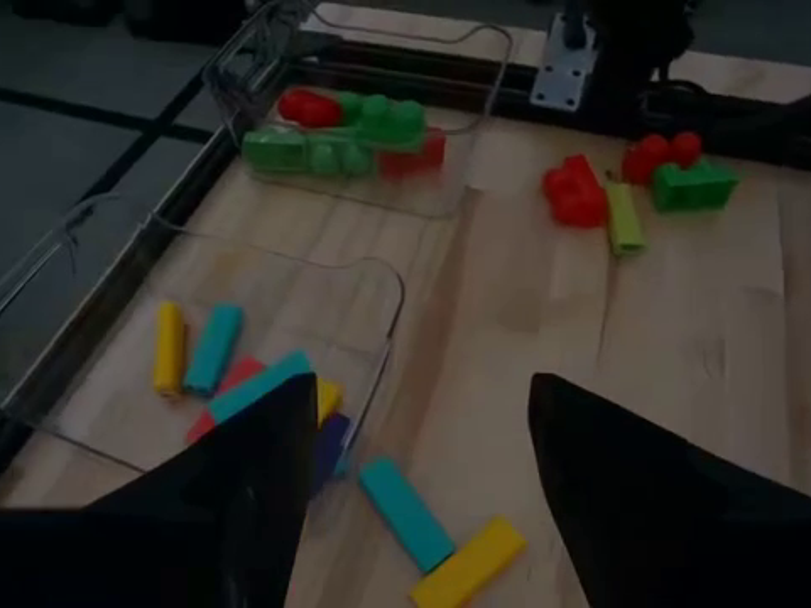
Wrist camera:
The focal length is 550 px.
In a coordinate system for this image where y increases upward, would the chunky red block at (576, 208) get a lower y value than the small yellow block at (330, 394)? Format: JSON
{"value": "no"}

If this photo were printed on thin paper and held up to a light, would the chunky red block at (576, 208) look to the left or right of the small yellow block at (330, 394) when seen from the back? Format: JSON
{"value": "left"}

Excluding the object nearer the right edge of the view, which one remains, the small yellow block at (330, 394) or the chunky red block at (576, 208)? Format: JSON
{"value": "the small yellow block"}

